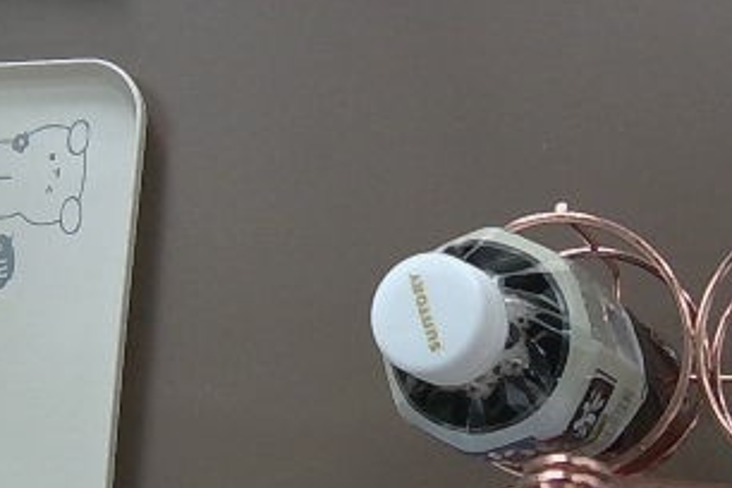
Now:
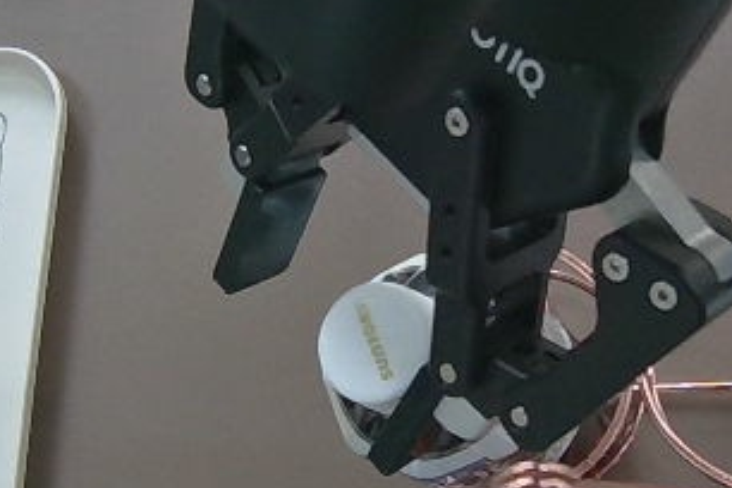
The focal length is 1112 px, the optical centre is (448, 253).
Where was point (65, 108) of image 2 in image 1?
[145, 115]
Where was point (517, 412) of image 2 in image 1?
moved
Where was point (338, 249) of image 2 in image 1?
[403, 235]
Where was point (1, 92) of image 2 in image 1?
[84, 100]
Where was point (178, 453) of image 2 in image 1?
[258, 430]
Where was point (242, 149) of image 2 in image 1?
moved
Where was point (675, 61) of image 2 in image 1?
moved
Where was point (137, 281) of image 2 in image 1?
[215, 271]
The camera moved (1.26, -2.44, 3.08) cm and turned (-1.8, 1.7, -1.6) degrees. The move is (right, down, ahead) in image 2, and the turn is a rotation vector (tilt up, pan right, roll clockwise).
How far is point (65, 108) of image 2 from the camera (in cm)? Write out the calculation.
Same point in image 1: (145, 115)
Lens distortion: small
With the camera's turn undone = (145, 115) rotated by (1.8, -1.7, 1.6) degrees = (112, 69)
Disparity in x = 112 - 65 = 47 px
Pixels from centre = 112 - 448 = -336 px
Depth = (focal length * move right - pixels from centre * move ahead) / disparity = (1112 * 1.26 - (-336) * 3.08) / 47 = (1401.12 - (-1034.88)) / 47 = 2436 / 47 = 51.8 cm
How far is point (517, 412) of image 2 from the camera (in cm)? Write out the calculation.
Same point in image 1: it moved, so can't triangulate
Estimated depth ~ 22.0 cm
